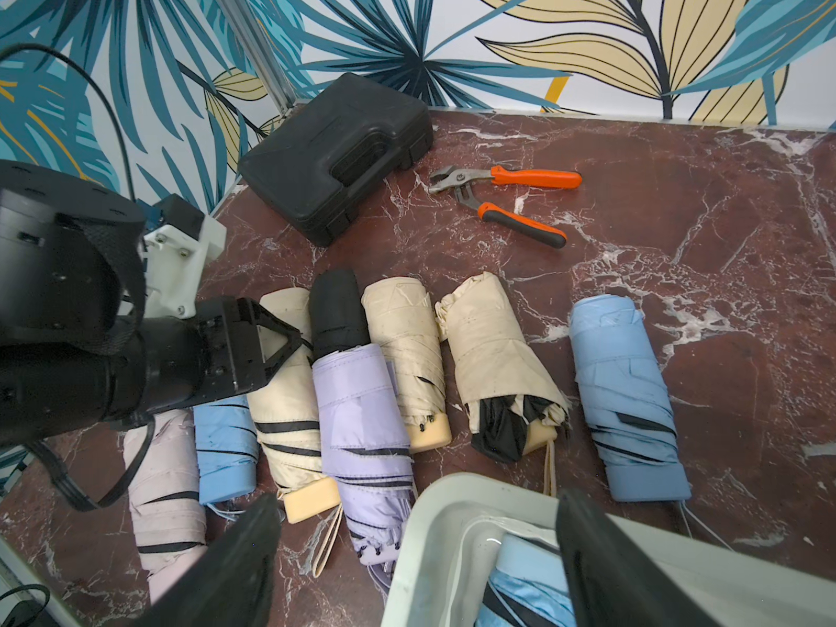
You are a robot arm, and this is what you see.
the black moulded case est. width ... 234 millimeters
the white storage box depth value ... 179 millimeters
the black moulded case or the light blue umbrella farther away ... the black moulded case
